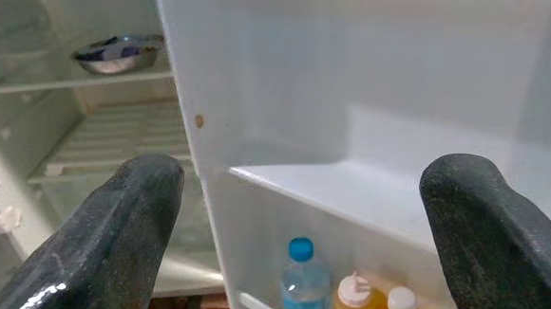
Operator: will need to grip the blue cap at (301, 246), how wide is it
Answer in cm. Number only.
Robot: 2.9
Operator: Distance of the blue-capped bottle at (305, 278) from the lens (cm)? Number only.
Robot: 47.7
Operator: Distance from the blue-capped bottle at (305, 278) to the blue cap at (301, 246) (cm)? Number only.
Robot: 4.5
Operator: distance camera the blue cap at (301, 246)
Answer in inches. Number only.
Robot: 18.2
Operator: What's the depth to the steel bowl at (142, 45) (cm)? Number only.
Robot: 62.7
